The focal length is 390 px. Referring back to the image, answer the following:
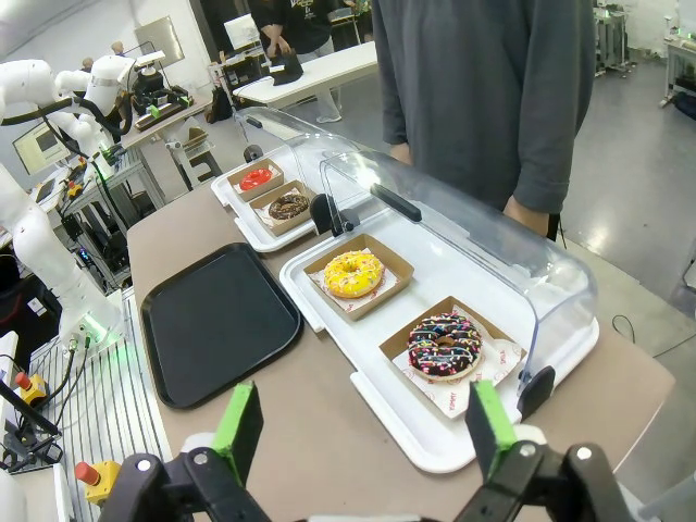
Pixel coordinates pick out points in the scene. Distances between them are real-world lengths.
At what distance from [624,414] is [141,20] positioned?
6724 millimetres

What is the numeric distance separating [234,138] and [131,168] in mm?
2038

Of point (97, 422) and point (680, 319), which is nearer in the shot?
point (97, 422)

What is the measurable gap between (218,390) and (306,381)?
0.13m

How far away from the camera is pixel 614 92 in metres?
2.82

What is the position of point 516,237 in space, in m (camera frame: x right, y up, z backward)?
(0.166, 0.031, -0.366)

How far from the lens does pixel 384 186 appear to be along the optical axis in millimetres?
478

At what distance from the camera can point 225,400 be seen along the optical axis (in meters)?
0.52

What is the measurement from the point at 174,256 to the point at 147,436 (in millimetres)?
405

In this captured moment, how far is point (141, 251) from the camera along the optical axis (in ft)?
2.96

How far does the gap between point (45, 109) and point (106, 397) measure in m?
0.72

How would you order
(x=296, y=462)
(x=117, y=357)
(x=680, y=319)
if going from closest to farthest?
(x=296, y=462) → (x=117, y=357) → (x=680, y=319)

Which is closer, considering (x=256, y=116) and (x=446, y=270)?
(x=446, y=270)

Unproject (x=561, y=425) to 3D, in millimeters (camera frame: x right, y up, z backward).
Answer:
(242, -178, -378)

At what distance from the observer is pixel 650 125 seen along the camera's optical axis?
7.458ft

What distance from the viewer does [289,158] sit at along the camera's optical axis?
1050 millimetres

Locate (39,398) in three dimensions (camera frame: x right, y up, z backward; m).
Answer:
(-0.815, -0.341, -0.768)

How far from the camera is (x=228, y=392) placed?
529 mm

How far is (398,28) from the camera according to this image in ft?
2.00

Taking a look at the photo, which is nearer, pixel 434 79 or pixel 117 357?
pixel 434 79

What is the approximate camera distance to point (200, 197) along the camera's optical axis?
3.388 feet

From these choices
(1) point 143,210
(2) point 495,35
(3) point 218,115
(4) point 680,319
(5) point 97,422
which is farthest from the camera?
(3) point 218,115

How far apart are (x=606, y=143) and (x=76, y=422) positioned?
311.8cm
